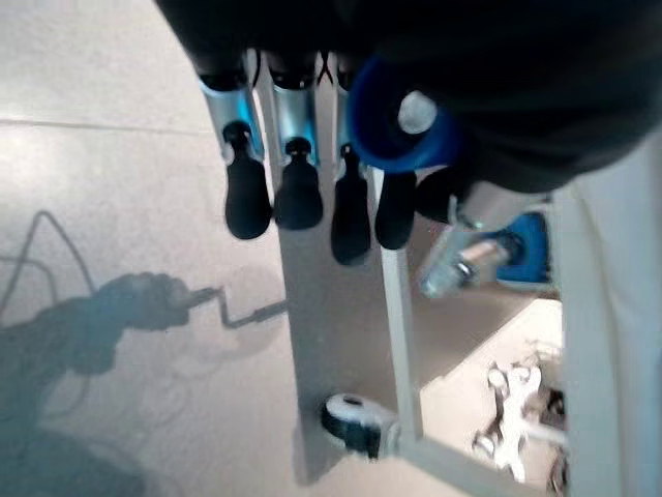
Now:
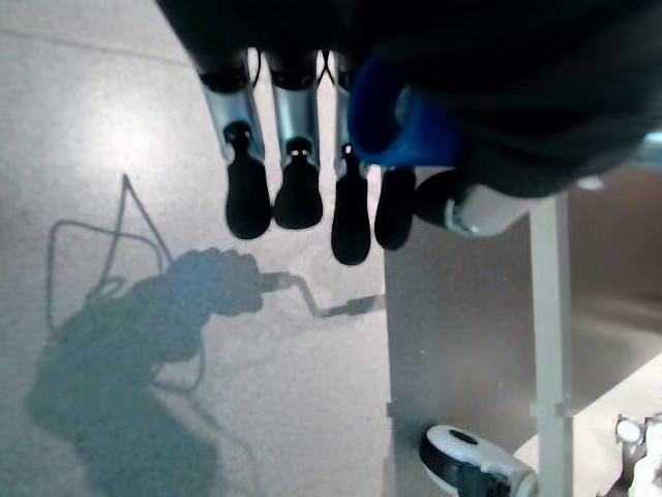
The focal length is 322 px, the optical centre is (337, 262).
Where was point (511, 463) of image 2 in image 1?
[383, 416]
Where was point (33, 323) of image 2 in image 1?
out of view
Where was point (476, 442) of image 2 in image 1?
[361, 404]
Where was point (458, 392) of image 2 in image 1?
[352, 368]
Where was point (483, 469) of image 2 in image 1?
[362, 424]
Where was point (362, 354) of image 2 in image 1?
[268, 350]
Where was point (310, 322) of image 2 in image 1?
[220, 330]
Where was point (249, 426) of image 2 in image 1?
[171, 422]
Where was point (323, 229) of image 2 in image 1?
[224, 251]
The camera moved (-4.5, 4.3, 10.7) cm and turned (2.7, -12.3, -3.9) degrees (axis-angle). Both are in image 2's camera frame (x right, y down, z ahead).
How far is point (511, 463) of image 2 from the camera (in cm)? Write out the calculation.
Same point in image 1: (383, 416)
Lens distortion: small
With the camera's turn undone = (383, 416) rotated by (-2.7, 12.3, 3.9) degrees = (447, 450)
Parallax in x = 447 - 511 = -64 px
Pixels from centre = 447 - 337 = 110 px
Depth = (focal length * move right - pixels from centre * move ahead) / parallax = (322 * (-4.5) - 110 * 10.7) / (-64) = (-1449 - 1177) / (-64) = -2626 / (-64) = 41.0 cm
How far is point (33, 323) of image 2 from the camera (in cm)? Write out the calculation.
Same point in image 1: out of view, so can't triangulate
Depth ≈ 28.9 cm
